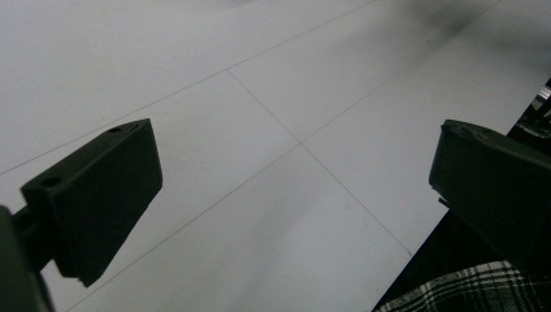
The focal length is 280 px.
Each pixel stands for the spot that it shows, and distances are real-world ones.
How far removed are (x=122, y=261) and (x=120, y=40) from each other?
0.183 metres

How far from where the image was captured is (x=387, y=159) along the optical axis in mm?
222

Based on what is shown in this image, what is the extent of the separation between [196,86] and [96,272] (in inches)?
7.16

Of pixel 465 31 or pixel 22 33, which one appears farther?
pixel 465 31

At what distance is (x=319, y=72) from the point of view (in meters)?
0.258

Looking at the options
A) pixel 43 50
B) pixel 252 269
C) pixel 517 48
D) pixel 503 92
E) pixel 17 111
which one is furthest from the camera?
pixel 517 48

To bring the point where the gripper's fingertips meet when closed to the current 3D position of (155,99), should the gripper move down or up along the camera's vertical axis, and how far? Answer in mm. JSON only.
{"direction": "up", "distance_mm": 38}

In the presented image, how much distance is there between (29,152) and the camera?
17.6 centimetres

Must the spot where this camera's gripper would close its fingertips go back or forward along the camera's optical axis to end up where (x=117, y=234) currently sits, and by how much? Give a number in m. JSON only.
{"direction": "back", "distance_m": 0.035}

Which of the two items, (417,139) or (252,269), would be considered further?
(417,139)

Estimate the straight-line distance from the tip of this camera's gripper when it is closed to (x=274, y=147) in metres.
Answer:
0.102

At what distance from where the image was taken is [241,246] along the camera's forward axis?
17.0 cm

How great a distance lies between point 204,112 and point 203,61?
55 mm

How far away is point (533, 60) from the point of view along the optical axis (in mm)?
325

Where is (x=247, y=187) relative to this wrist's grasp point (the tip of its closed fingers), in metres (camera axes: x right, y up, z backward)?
(-0.024, -0.026, -0.082)

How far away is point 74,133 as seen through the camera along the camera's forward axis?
18.8cm

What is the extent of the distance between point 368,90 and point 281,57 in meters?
0.085

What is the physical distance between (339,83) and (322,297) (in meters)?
0.176

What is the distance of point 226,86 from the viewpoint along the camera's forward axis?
23.1 cm

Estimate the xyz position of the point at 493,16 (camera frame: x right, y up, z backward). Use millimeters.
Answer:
(282, 181, -362)

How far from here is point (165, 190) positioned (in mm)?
179

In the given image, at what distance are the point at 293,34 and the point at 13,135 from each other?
0.236 meters

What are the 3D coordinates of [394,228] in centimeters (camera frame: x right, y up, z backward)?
(8.2, -4.9, -19.3)

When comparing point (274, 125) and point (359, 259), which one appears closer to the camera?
point (359, 259)

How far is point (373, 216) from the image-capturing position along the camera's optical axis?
0.195 meters

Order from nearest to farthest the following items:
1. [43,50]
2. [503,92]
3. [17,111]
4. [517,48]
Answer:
1. [17,111]
2. [43,50]
3. [503,92]
4. [517,48]

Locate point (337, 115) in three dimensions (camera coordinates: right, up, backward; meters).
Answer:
(0.051, 0.034, -0.236)
